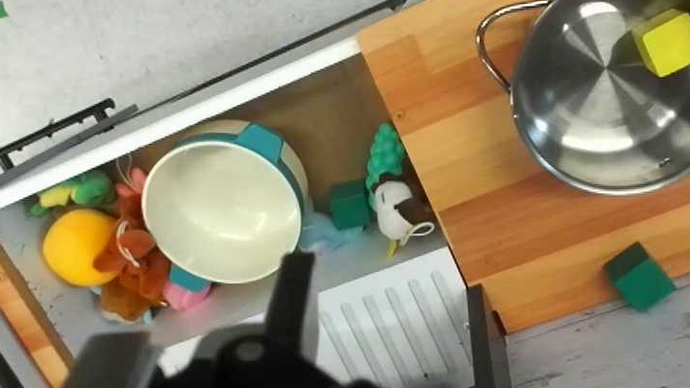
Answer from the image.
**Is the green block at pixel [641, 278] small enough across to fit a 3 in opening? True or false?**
true

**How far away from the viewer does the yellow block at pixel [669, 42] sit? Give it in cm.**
around 42.9 cm

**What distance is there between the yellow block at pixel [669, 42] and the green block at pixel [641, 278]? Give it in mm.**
around 164 mm

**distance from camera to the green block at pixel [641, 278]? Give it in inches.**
around 19.5 in

